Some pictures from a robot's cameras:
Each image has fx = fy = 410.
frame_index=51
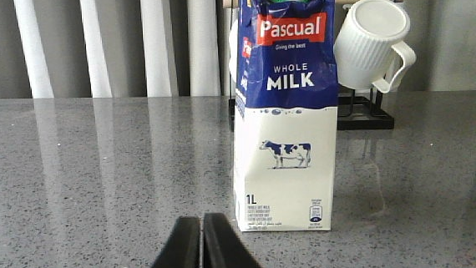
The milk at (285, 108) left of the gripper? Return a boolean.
false
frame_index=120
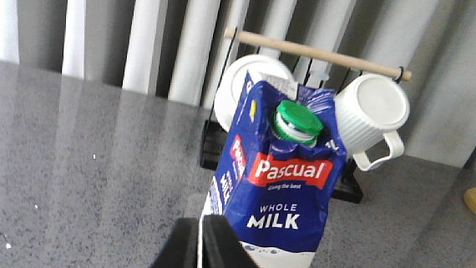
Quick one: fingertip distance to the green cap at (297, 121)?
5.6 inches
